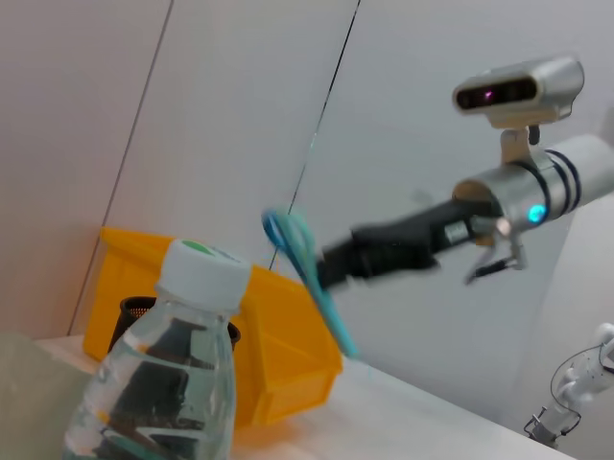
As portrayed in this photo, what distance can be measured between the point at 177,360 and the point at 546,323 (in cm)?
235.4

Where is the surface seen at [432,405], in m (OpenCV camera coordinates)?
(0.172, 0.228, 0.773)

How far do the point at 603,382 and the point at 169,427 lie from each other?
73.35 inches

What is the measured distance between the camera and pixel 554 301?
2.301 meters

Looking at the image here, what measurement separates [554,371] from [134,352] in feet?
7.837

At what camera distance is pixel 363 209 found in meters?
0.918

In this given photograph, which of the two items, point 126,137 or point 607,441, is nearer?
point 126,137

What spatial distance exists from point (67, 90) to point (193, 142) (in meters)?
0.190

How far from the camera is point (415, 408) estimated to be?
29.13 inches

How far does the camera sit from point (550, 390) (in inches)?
81.86

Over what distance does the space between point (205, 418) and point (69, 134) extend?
37.5 cm

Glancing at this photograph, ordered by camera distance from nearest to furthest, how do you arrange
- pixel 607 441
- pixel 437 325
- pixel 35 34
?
pixel 35 34, pixel 437 325, pixel 607 441

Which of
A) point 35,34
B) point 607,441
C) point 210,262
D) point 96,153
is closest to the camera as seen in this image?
point 210,262

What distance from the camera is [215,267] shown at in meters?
0.200

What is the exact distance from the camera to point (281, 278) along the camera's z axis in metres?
0.592

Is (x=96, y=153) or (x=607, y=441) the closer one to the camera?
(x=96, y=153)

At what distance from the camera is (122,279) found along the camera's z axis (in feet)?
1.715

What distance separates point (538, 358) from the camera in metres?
2.318

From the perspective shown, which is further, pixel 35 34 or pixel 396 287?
pixel 396 287

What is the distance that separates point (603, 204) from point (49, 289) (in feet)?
7.226

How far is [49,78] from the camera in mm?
472

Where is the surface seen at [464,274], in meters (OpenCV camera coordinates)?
(0.241, 0.062, 0.862)

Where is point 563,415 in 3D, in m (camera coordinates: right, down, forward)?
(0.822, 0.574, 1.848)
